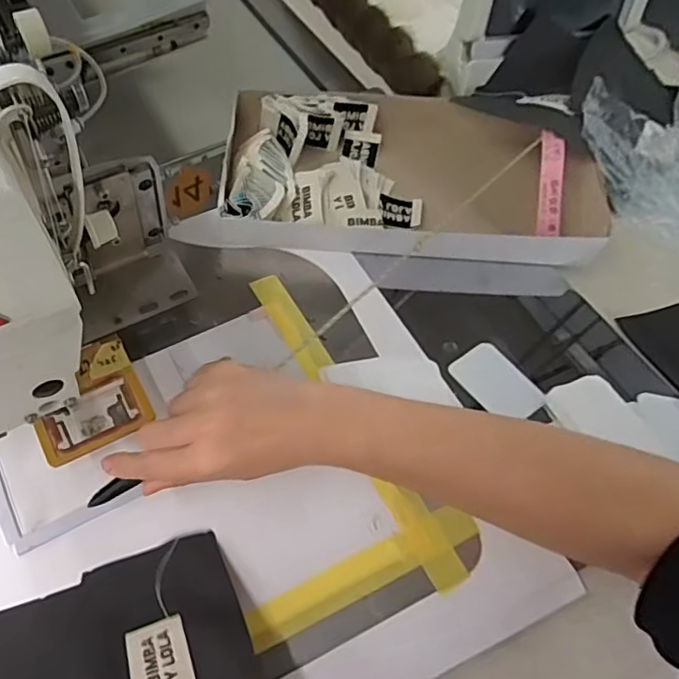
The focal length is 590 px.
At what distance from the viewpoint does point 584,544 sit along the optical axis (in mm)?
354

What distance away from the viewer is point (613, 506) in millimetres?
340

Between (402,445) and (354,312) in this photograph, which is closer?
(402,445)

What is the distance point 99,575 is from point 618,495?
11.99 inches

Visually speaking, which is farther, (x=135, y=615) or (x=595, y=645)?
(x=595, y=645)

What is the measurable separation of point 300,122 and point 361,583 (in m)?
0.387

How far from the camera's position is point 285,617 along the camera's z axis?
1.195 ft

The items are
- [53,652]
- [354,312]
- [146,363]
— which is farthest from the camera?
[354,312]

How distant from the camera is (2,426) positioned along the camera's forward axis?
30.5 centimetres

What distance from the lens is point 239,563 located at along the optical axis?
1.226 feet

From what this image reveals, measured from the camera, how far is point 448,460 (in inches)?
14.26

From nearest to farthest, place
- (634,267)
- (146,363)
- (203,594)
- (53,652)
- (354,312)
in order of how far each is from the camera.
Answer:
(53,652), (203,594), (146,363), (354,312), (634,267)

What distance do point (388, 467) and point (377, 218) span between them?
236 millimetres

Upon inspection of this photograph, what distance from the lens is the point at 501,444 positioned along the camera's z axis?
1.181ft

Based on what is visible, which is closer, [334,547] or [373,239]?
[334,547]

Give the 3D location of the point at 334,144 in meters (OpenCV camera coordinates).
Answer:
(-0.012, -0.180, 0.565)

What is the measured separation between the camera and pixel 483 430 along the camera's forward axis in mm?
365

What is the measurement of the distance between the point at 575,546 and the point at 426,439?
96mm

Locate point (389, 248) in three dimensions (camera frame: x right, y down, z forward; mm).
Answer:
(34, -74, 510)

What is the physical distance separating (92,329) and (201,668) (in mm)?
238

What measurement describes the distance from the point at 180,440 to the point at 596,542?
0.231 m

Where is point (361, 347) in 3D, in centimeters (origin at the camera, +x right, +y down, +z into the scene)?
(1.1, 0.7, 47.3)

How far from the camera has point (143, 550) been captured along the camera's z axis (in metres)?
0.368
